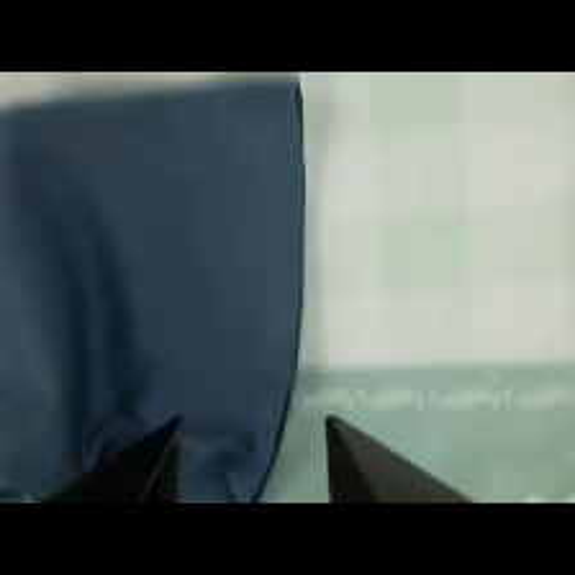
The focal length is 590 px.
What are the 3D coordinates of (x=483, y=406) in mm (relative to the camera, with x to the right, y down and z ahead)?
(117, 44, 295)

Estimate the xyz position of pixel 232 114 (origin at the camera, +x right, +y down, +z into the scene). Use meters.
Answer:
(-0.009, -0.101, 0.290)

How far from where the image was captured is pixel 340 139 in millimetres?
286

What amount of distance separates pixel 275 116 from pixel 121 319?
13.7 cm

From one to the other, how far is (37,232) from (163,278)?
7.2cm

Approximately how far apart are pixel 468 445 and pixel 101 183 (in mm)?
238

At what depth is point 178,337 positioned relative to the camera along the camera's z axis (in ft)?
1.074

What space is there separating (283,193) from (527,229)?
0.377ft

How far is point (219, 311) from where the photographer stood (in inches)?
12.49

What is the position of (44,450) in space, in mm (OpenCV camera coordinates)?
(-114, 73, 329)

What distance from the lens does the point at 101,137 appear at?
31.3cm

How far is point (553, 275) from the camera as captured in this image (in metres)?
0.272

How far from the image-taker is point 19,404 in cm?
32.7

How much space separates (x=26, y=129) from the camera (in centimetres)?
32.1

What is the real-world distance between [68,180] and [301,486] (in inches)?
8.53

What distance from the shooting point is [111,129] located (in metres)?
0.311

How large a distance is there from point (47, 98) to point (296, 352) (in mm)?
192

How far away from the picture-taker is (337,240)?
29.9 centimetres
